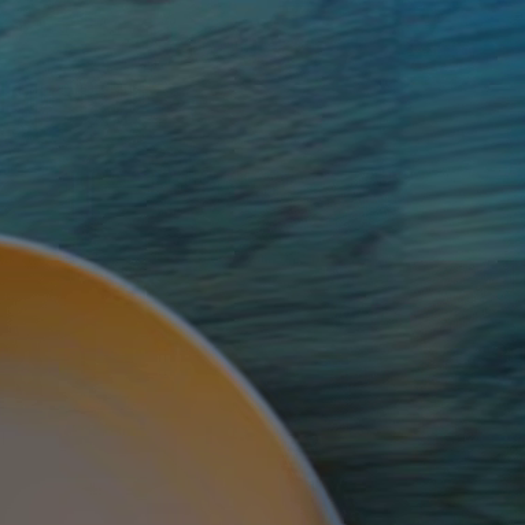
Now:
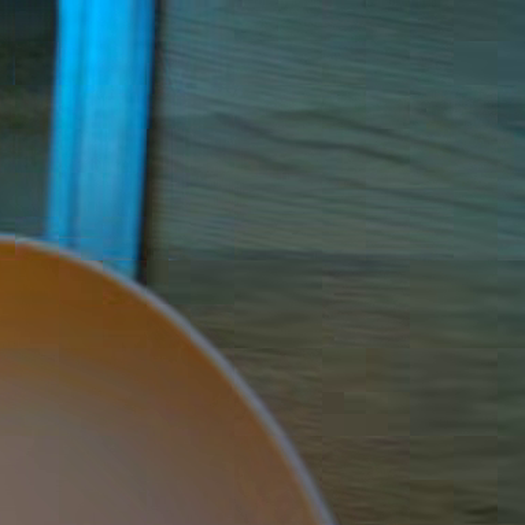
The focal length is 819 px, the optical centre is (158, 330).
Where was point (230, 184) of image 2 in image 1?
out of view
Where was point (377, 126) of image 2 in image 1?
out of view
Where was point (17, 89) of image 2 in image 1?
out of view
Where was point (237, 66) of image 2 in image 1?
out of view
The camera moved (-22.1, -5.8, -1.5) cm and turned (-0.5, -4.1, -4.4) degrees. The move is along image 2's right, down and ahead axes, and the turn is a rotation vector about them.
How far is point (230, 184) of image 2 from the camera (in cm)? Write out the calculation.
Match in image 1: out of view, so can't triangulate
Estimated depth ≈ 30.3 cm
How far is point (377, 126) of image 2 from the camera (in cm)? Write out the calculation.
Match in image 1: out of view, so can't triangulate
Estimated depth ≈ 28.1 cm
